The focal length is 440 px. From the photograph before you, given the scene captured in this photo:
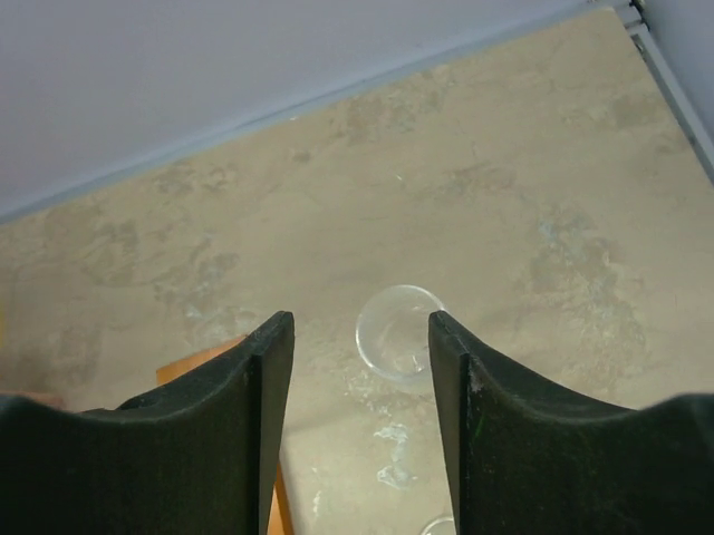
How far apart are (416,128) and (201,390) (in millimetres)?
494

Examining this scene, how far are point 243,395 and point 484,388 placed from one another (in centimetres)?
4.7

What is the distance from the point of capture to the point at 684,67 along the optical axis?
0.455 meters

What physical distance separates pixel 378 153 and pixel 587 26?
282 mm

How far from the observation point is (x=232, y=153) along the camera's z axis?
0.602m

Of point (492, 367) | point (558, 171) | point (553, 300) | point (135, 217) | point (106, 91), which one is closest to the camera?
point (492, 367)

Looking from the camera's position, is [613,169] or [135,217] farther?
[135,217]

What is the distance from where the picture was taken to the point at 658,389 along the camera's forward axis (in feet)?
1.203

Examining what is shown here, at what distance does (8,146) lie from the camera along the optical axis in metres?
0.604

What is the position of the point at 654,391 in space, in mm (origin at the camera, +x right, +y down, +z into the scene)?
(246, 101, 368)

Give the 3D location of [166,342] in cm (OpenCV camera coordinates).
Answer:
(-24.1, 8.4, 53.1)

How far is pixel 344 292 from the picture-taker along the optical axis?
0.483 meters

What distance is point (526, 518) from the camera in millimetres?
67

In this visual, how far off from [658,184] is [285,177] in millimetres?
414

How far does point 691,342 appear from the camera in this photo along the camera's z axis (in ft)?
1.217

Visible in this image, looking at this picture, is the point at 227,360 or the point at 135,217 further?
the point at 135,217

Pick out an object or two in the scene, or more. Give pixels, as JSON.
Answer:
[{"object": "clear glass", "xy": [397, 333]}]

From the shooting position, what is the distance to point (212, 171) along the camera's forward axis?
60.2 cm
